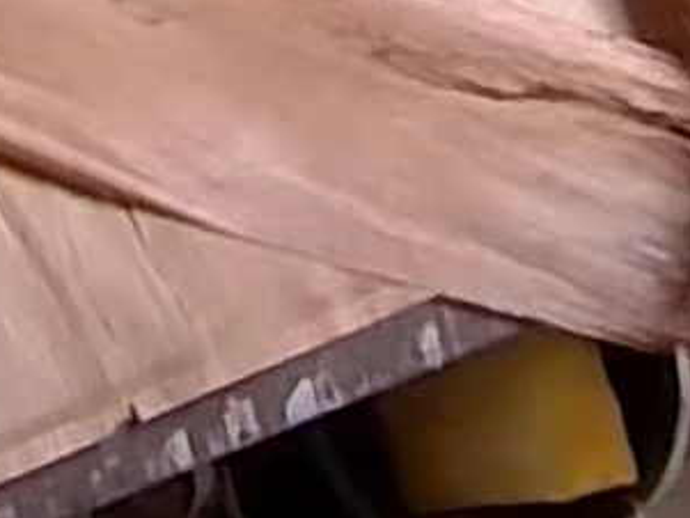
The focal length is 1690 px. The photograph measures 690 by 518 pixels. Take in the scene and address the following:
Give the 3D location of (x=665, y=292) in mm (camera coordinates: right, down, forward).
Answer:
(131, 14, 712)

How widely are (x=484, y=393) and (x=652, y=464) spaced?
0.09m

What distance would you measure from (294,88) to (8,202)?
0.13 metres

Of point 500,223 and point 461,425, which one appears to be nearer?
point 500,223

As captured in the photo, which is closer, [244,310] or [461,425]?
[244,310]

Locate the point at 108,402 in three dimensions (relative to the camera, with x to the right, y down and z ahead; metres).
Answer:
(-0.096, 0.058, 0.682)

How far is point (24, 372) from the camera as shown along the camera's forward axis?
0.68m

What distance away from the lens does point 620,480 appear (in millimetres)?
827

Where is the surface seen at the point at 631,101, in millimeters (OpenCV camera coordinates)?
(117, -65, 715)

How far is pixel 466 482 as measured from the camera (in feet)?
2.73

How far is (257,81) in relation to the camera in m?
0.71

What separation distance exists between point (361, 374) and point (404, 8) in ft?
0.51

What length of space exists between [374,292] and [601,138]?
0.374 feet

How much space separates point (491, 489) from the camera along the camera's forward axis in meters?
0.83

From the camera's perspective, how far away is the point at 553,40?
72.2cm

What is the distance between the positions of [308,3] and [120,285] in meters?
0.14

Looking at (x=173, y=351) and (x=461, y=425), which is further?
(x=461, y=425)

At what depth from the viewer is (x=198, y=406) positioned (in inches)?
27.16

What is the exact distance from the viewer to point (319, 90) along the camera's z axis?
0.72 meters

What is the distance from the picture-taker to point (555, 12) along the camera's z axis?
2.388ft

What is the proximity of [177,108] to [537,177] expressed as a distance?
0.502 feet
